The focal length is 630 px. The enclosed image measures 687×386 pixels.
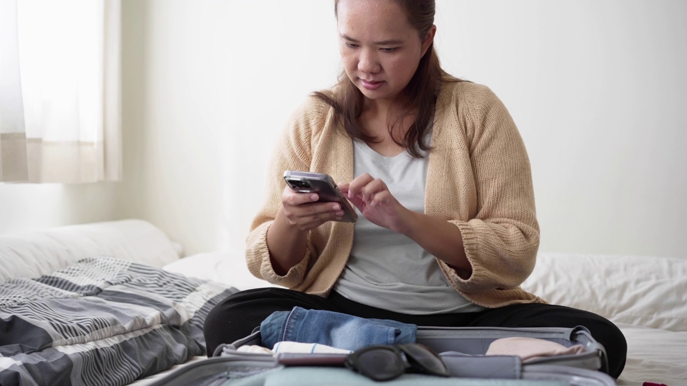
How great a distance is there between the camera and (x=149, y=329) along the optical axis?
1323 mm

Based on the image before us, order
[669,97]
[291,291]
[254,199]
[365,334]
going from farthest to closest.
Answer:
[254,199] > [669,97] > [291,291] > [365,334]

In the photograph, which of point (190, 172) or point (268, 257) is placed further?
point (190, 172)

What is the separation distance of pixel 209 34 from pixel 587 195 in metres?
1.50

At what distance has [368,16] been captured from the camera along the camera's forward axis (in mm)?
1078

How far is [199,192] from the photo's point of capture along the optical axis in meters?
2.50

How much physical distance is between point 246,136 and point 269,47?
0.35 metres

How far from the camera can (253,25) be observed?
2.40 meters

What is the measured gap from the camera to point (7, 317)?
115cm

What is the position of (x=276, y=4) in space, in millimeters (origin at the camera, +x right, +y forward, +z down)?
(-252, 2369, -707)

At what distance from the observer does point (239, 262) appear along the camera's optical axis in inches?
82.6

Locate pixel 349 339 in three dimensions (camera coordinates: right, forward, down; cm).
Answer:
(1, 84, 19)

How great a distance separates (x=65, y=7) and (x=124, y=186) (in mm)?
769

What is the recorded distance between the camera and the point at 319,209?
1.01 metres

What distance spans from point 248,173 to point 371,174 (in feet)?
4.28

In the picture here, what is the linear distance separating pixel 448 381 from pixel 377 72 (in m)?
0.61

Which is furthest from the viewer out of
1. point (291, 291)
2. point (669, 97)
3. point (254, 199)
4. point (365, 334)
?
point (254, 199)

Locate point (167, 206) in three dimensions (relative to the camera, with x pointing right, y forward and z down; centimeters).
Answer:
(-71, 254, 5)

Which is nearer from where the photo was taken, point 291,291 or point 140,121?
point 291,291

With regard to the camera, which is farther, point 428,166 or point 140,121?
point 140,121

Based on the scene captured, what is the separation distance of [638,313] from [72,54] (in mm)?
1895

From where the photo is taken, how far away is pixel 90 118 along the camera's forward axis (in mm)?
2215

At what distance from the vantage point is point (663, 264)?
1.81 meters
